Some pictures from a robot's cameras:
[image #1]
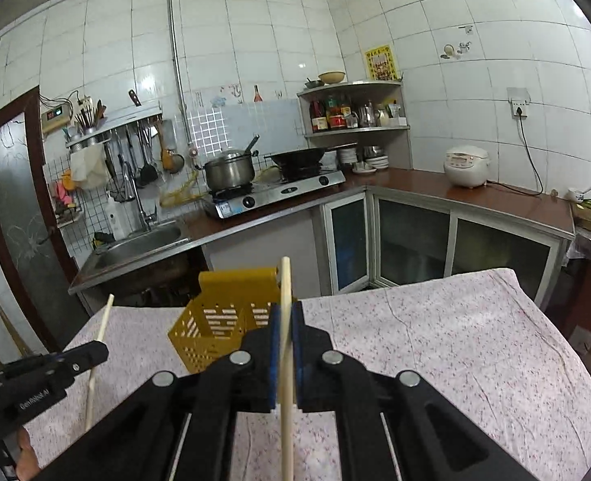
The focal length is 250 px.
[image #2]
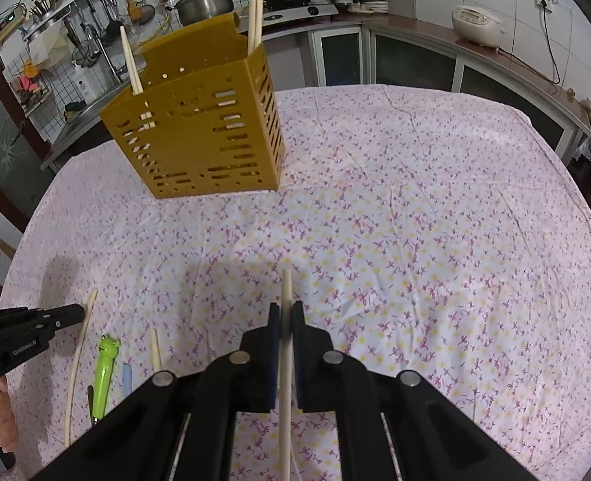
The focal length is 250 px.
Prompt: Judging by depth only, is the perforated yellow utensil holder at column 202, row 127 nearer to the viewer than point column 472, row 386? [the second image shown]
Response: No

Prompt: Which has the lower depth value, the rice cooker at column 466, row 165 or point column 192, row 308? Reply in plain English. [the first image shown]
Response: For the rice cooker at column 466, row 165 versus point column 192, row 308, closer to the camera is point column 192, row 308.

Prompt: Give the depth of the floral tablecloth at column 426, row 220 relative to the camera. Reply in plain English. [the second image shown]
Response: The camera sees the floral tablecloth at column 426, row 220 at a depth of 19.8 centimeters.

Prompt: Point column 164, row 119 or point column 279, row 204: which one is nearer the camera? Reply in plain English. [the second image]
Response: Of point column 164, row 119 and point column 279, row 204, nearest the camera position is point column 164, row 119.

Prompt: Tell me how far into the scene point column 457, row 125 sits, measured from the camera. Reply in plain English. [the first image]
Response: Measured from the camera, point column 457, row 125 is 118.4 centimeters away.

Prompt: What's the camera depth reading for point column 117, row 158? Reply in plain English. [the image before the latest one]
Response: The scene depth at point column 117, row 158 is 108.3 centimeters.

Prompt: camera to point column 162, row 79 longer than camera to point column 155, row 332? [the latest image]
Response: Yes

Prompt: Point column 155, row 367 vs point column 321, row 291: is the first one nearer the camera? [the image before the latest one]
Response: Yes

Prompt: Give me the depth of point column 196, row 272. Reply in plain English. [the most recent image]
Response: Seen from the camera, point column 196, row 272 lies at a depth of 20.0 centimeters.

